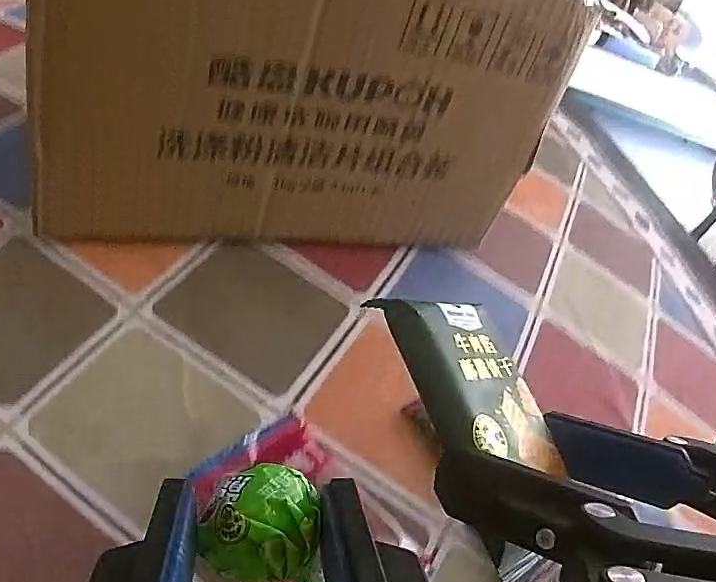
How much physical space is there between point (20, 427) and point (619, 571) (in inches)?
7.41

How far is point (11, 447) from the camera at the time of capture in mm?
180

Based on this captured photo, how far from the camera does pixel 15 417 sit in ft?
0.616

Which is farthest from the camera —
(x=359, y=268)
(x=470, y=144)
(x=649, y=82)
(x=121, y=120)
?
(x=649, y=82)

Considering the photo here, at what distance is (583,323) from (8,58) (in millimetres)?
396

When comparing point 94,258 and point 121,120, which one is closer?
point 121,120

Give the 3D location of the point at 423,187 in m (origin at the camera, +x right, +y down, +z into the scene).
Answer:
(0.031, -0.048, 0.282)

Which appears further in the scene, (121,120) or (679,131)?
(679,131)

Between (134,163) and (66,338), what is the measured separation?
0.242 ft

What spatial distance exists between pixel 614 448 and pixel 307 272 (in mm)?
162

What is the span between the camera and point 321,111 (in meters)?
0.235

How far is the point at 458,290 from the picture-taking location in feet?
1.014

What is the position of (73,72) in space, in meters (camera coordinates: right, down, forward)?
(-0.096, -0.079, 0.188)

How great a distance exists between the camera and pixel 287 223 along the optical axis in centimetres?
27.7

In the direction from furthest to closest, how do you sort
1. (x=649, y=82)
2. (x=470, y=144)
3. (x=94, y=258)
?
(x=649, y=82) > (x=470, y=144) > (x=94, y=258)

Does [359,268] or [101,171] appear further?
[359,268]

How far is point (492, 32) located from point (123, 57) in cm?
14.0

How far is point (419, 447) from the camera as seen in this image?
236 millimetres

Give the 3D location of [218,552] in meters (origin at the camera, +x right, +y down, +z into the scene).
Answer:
(-0.025, 0.049, 0.106)

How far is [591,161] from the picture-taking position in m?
0.481

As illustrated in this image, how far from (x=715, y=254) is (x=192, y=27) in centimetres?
237.2

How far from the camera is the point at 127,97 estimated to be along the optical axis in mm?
203

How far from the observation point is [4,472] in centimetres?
17.3
